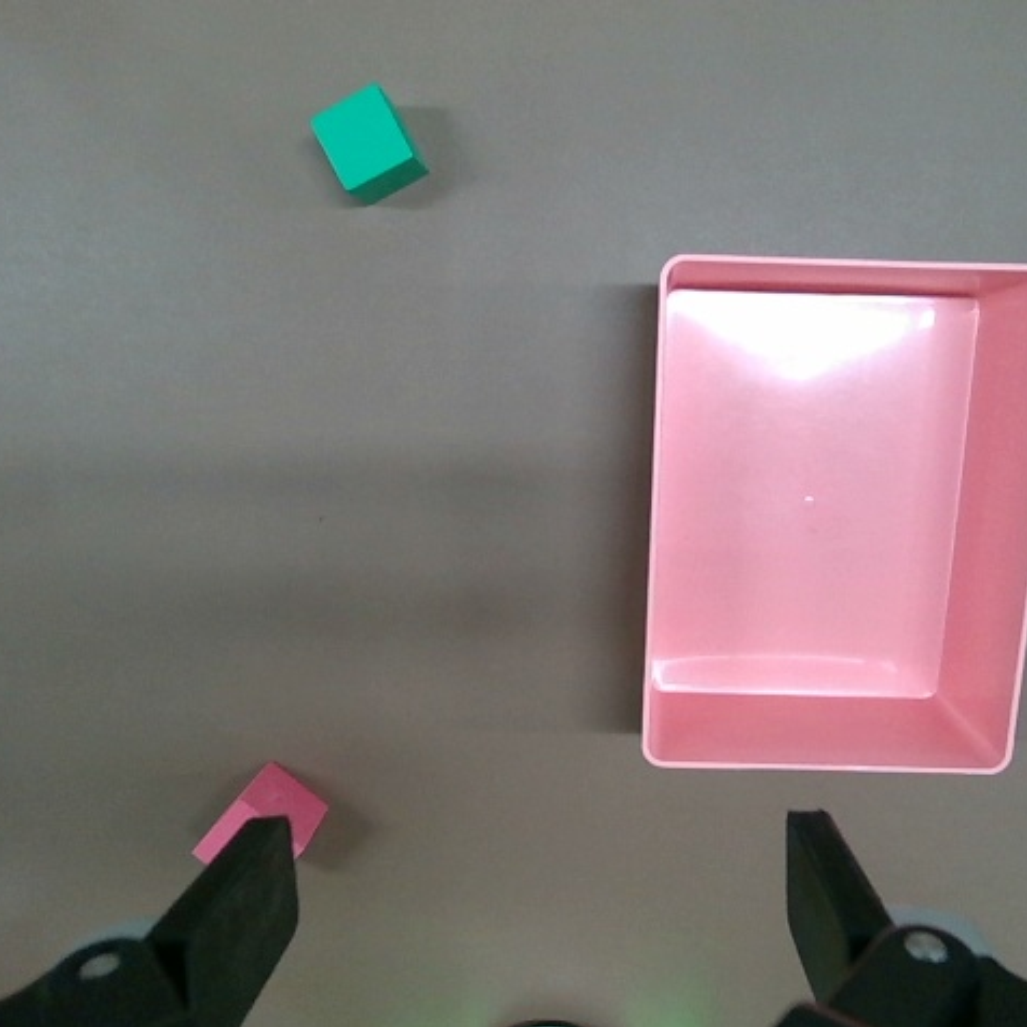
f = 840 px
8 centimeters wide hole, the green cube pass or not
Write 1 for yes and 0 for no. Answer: 1
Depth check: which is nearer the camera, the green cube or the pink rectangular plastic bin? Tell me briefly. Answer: the green cube
